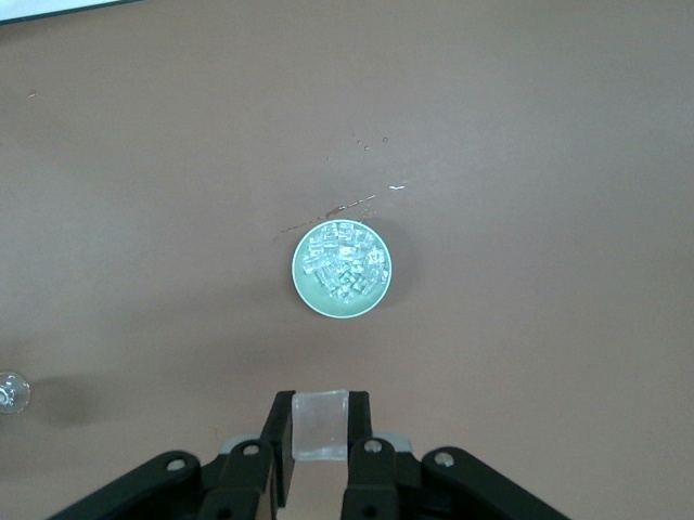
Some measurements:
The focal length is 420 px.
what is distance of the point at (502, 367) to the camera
24.6 inches
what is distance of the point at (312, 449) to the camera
6.2 inches
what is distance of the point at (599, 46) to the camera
22.6 inches
